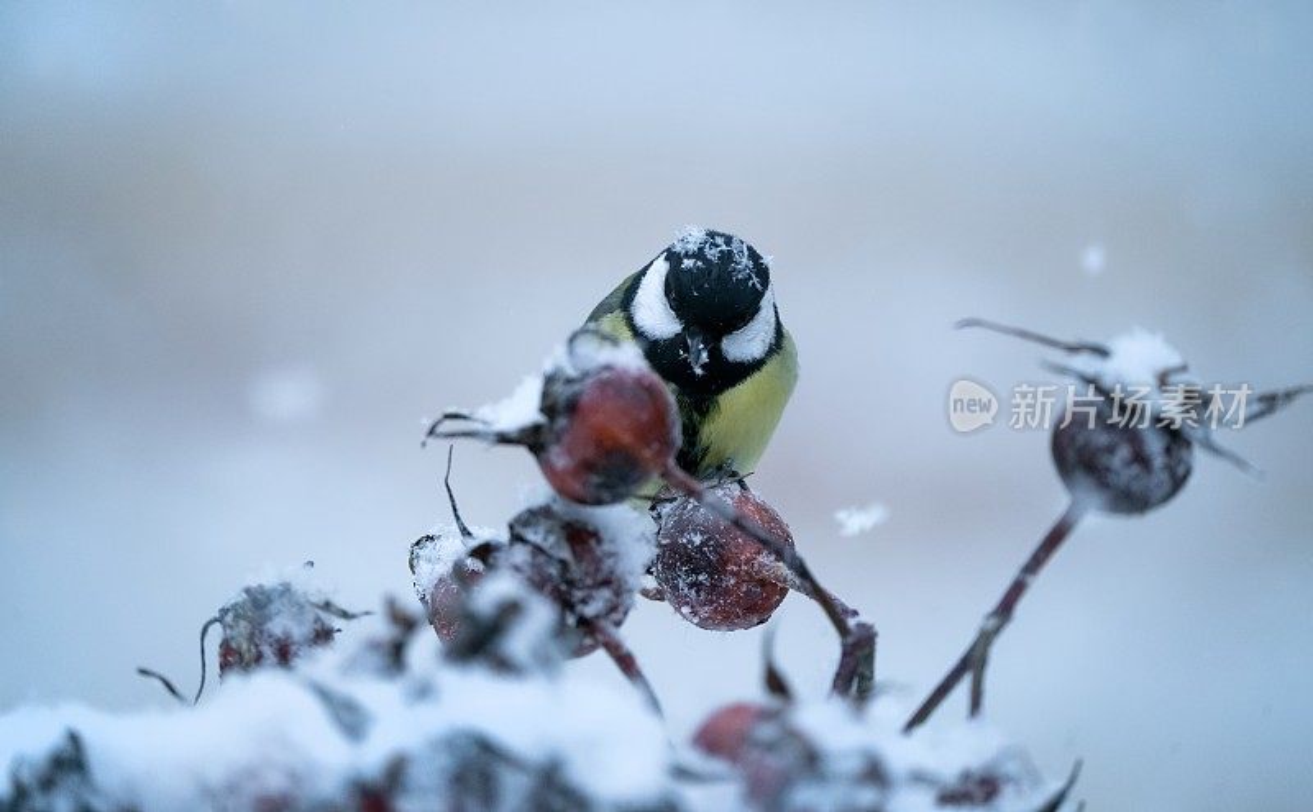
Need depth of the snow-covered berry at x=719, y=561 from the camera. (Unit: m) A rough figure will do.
0.37
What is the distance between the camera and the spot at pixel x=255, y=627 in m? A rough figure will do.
0.33
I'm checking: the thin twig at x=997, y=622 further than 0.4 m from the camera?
no
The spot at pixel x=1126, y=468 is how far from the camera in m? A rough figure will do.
0.32
